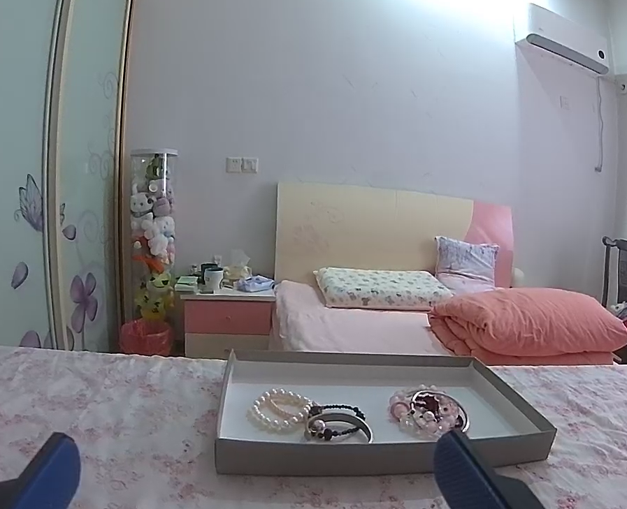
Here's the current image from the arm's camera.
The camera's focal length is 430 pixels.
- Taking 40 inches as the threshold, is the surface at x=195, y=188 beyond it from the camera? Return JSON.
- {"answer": true}
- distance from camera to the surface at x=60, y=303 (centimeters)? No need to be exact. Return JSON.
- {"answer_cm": 143}
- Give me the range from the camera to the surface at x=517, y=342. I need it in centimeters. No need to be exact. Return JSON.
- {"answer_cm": 127}
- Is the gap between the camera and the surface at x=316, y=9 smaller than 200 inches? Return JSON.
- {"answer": true}
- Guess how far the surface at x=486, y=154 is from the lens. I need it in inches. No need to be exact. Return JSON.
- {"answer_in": 101}
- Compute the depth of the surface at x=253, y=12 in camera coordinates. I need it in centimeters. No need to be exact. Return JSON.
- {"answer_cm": 224}
